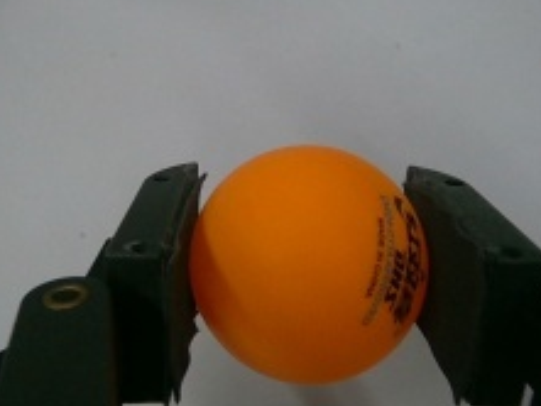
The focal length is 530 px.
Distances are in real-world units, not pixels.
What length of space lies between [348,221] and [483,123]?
4.95 inches

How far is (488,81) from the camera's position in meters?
0.182

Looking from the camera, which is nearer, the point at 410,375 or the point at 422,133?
the point at 410,375

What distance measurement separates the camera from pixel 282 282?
0.211ft

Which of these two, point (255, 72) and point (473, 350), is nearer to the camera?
point (473, 350)

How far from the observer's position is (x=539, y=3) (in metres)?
0.199

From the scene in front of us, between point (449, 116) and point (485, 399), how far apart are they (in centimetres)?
11.7

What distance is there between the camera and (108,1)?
209mm

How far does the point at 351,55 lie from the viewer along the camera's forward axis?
190mm

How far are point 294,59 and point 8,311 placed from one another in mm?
124

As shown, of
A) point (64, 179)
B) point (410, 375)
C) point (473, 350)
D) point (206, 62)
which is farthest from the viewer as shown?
point (206, 62)

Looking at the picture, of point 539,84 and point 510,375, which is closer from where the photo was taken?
point 510,375

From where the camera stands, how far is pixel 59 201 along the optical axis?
16.5 cm

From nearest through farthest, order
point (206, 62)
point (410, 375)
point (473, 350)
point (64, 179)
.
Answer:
point (473, 350)
point (410, 375)
point (64, 179)
point (206, 62)

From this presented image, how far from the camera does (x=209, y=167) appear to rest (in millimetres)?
170

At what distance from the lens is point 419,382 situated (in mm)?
137

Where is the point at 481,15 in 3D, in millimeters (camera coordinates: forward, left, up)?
(197, -78, 70)

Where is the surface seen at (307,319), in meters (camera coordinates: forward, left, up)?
(0.066, -0.004, -0.014)

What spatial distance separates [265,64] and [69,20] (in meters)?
0.083

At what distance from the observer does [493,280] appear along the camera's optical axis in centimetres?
7.1

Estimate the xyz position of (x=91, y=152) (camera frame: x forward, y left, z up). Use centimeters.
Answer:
(17.3, 5.9, 1.7)

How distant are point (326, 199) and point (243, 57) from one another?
0.447 feet
